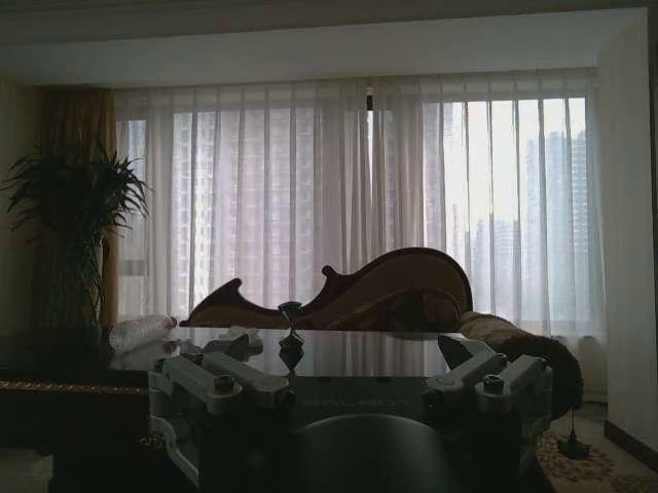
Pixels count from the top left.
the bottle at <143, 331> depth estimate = 0.87 m
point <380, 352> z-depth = 0.79 m
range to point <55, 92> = 3.04 m
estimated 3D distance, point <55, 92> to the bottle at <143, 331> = 3.06 m
